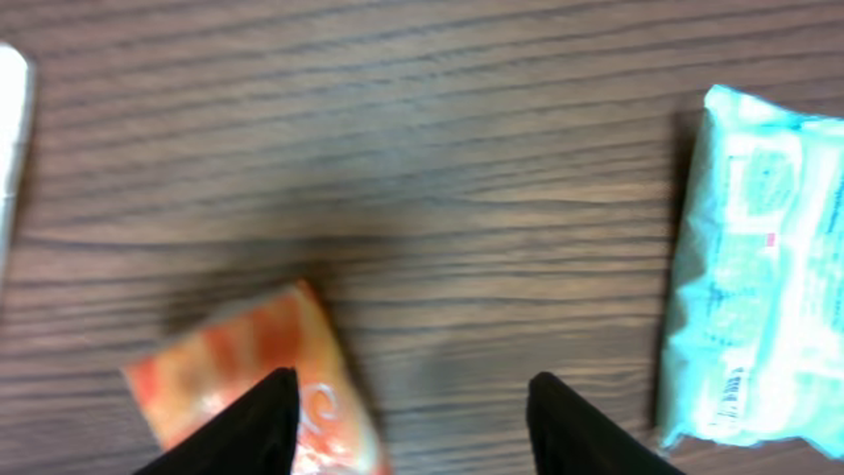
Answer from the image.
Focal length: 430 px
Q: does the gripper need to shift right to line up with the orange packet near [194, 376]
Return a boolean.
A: False
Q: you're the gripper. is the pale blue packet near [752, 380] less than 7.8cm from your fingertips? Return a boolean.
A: False
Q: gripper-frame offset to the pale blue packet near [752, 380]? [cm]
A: Right 11.5cm, down 3.5cm, forward 4.2cm
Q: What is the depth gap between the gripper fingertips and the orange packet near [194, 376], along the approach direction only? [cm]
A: 1.5cm
